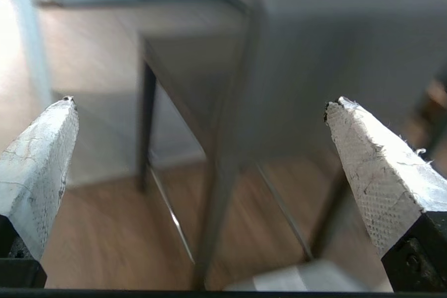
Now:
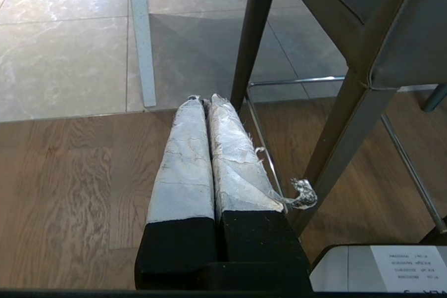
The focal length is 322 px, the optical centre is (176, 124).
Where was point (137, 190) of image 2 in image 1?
[58, 268]
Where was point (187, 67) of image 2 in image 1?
[94, 138]
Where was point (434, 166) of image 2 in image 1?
[301, 197]
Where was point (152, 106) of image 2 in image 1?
[64, 182]
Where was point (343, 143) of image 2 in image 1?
[213, 209]
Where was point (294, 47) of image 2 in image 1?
hidden
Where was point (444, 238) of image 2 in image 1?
[310, 257]
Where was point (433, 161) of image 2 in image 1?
[300, 193]
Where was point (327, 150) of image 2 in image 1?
[204, 215]
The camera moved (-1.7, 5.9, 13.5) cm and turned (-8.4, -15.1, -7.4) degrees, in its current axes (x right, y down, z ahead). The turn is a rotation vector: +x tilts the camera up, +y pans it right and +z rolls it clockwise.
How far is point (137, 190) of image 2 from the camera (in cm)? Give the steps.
Same point in image 1: (58, 268)
Lens distortion: small
With the camera's turn undone = (58, 268) rotated by (8.4, 15.1, 7.4) degrees = (138, 198)
Shift in y = 198 - 190 = 8 px, too small to triangulate
Depth by eye ~ 87.1 cm
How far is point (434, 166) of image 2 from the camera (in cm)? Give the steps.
Same point in image 1: (301, 197)
Lens distortion: too large to triangulate
Depth by eye ~ 91.0 cm
